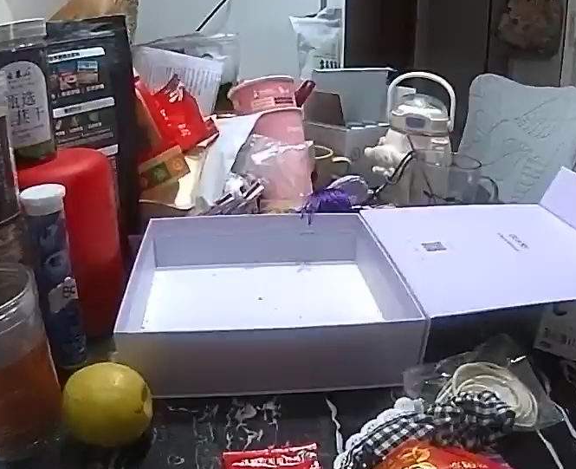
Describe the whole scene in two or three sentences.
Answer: A cluttered dark tabletop has an open, pale box in the middle, with its lid folded back to the right. A yellow fruit, a tube-shaped container, a red object and a glass of amber liquid are on the left, while red packets and a checkered fabric item lie at the front. Behind the box are a pink container, a pale bottle with a handle, and various packages.
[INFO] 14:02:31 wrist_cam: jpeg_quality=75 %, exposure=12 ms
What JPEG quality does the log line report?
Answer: 75 %
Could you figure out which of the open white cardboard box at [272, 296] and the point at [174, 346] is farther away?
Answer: open white cardboard box at [272, 296]
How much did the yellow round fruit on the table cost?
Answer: The photo can't tell me what the fruit cost.
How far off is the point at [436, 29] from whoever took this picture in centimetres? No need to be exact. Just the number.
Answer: 363
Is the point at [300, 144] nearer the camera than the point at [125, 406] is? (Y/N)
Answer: N
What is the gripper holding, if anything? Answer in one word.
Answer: Nothing
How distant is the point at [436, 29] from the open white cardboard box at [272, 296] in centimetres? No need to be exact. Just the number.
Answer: 368
